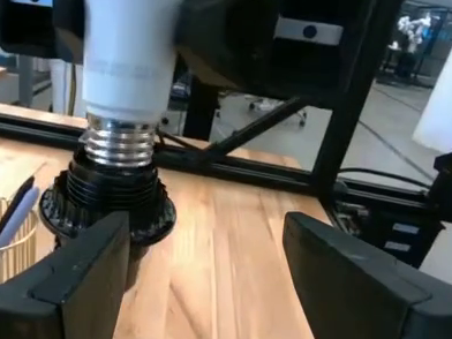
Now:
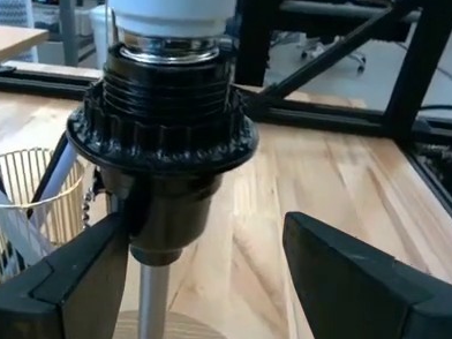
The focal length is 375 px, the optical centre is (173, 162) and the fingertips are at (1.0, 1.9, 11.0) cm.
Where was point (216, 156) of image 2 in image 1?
[149, 232]
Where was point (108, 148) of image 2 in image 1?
[64, 223]
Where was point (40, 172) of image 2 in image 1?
out of view
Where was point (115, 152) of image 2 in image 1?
[68, 227]
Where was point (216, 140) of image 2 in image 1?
[148, 220]
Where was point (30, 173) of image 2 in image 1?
out of view
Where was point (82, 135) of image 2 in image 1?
[48, 211]
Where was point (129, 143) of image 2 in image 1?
[78, 221]
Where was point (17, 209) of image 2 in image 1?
out of view
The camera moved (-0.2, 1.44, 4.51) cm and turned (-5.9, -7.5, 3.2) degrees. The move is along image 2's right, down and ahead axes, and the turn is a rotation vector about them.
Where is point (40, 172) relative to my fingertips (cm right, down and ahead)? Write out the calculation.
In image 1: out of view, so can't triangulate
Depth by eye ≈ 29.3 cm
Right of the camera = (x − centre x) × depth / focal length = (40 − 173) × 29.3 / 375 = -10.4 cm
Down from the camera = (y − centre y) × depth / focal length = (172 − 162) × 29.3 / 375 = 0.8 cm
Offset = (right, down, depth) − fingertips = (-10.4, 0.8, 29.3) − (1.0, 1.9, 11.0) = (-11.4, -1.1, 18.3) cm
If I closed now, would that point be between the fingertips? no
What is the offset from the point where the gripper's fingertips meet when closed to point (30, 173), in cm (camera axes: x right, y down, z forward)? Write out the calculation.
In image 1: out of view, so can't triangulate
Depth by eye ≈ 28.7 cm
Right of the camera = (x − centre x) × depth / focal length = (30 − 173) × 28.7 / 375 = -10.9 cm
Down from the camera = (y − centre y) × depth / focal length = (173 − 162) × 28.7 / 375 = 0.8 cm
Offset = (right, down, depth) − fingertips = (-10.9, 0.8, 28.7) − (1.0, 1.9, 11.0) = (-11.9, -1.1, 17.7) cm
If I closed now, would that point be between the fingertips? no
